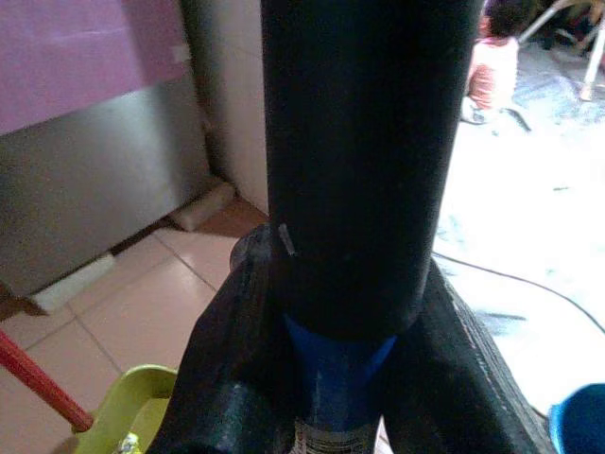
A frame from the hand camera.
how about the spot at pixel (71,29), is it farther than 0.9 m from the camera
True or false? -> false
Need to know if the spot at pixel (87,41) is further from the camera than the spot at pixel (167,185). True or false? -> false
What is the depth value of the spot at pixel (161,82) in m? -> 0.869
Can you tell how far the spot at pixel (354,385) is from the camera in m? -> 0.064
